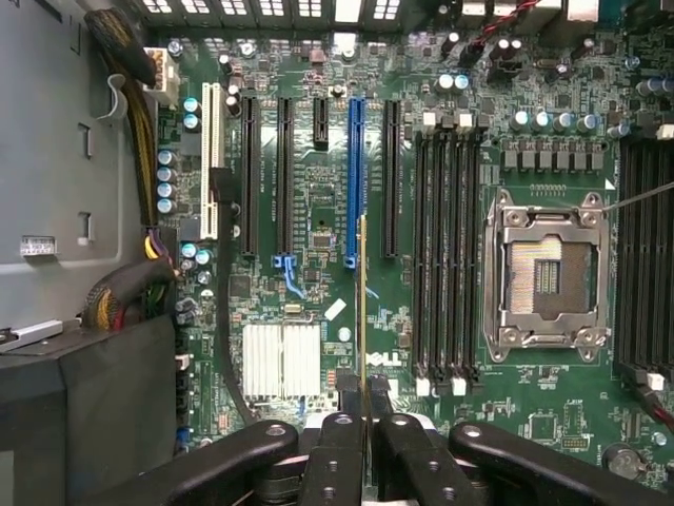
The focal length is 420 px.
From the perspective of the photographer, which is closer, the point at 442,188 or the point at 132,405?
the point at 132,405

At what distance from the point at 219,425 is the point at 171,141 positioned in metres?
0.17

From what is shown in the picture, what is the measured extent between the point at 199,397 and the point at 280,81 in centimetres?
19.1

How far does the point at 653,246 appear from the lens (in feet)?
0.81

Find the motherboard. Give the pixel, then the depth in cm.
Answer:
(317, 190), 24.3 cm

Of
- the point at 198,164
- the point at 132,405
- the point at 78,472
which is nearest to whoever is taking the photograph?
the point at 78,472

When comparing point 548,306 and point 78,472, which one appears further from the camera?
point 548,306

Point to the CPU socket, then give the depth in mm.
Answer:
[547, 276], 246 mm

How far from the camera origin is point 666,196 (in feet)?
0.81

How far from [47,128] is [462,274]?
21.3 cm

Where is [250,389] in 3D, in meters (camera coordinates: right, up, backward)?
(-0.049, -0.075, -0.235)

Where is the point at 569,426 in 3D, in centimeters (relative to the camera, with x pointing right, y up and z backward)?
(14.3, -10.3, -25.1)

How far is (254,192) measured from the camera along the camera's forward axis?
23.8 cm

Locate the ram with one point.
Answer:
(363, 317)

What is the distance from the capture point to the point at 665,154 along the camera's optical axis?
243 mm

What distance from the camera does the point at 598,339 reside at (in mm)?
246

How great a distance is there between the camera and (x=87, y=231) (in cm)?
18.4

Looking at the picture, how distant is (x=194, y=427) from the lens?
0.801ft

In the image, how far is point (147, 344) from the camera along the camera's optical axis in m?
0.19

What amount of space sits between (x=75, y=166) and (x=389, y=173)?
15.3cm
